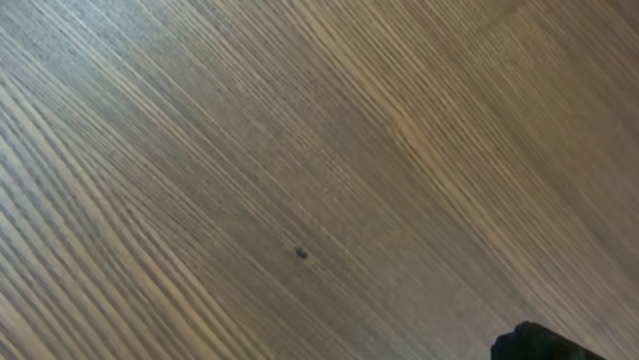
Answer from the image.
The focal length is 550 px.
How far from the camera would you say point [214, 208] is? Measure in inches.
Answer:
About 11 in from the camera.
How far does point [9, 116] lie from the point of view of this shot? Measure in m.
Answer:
Estimated at 0.24 m.
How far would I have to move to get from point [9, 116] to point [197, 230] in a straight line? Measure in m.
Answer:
About 0.11 m.
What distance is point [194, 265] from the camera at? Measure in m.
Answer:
It's about 0.27 m away.
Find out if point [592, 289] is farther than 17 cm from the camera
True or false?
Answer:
true
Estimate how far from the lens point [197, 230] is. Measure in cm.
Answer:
Close to 27 cm.
